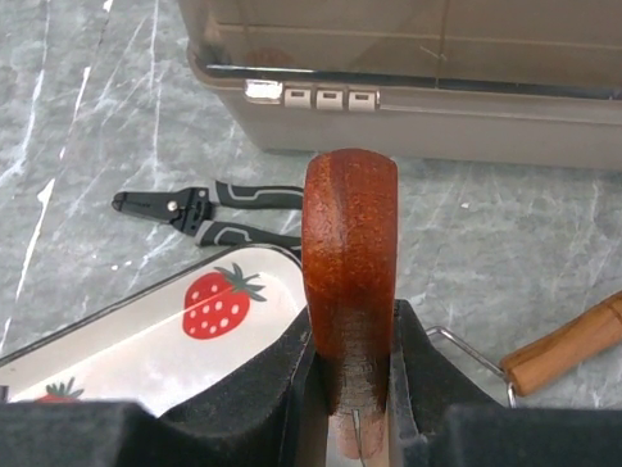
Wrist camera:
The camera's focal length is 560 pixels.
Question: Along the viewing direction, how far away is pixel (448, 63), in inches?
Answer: Around 13 in

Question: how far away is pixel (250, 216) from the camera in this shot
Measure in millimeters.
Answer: Around 446 mm

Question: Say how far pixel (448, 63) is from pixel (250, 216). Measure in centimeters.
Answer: Around 20 cm

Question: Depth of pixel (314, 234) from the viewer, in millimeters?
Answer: Around 87 mm

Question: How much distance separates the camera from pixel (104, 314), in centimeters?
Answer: Around 43 cm

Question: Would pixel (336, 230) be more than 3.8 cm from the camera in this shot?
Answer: Yes

